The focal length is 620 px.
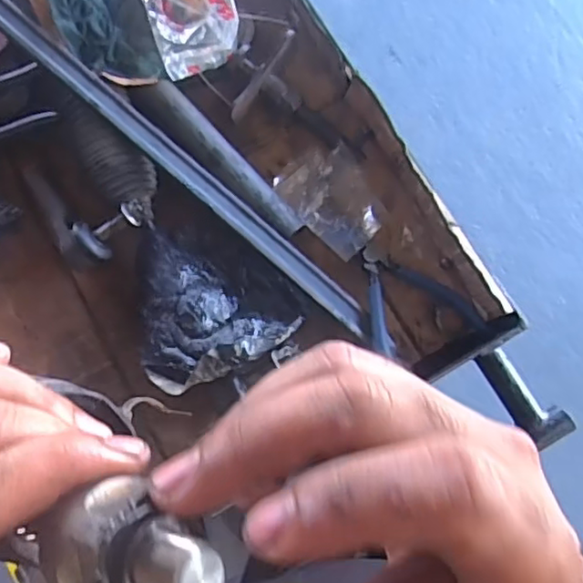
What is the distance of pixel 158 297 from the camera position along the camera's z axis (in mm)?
525

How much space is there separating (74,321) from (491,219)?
1.096m

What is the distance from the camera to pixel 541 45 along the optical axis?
150.0 cm

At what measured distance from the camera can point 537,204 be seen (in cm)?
144.8

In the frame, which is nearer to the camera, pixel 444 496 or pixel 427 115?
pixel 444 496

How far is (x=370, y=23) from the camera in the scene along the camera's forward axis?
1.544 metres

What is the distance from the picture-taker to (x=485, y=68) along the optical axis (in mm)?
1482

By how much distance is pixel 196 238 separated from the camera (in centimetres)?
56.9

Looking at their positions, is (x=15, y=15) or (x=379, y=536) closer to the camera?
(x=379, y=536)

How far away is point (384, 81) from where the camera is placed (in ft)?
4.819

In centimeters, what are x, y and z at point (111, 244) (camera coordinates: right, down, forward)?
(-16.2, -4.2, 54.8)

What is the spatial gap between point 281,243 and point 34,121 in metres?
0.253

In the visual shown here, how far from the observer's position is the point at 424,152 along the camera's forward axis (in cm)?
141.5

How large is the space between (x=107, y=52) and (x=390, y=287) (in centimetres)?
33.3

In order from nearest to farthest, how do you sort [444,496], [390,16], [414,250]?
[444,496] → [414,250] → [390,16]

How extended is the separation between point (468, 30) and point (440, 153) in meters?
0.357

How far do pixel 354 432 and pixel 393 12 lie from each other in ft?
5.312

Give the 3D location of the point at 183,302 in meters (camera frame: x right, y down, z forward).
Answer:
(-0.091, 0.010, 0.517)

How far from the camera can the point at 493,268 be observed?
1394mm

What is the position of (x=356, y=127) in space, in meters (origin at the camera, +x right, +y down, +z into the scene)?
(0.062, -0.157, 0.590)

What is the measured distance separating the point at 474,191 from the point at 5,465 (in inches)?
54.21

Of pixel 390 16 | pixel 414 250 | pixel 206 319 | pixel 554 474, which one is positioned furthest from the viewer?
pixel 390 16
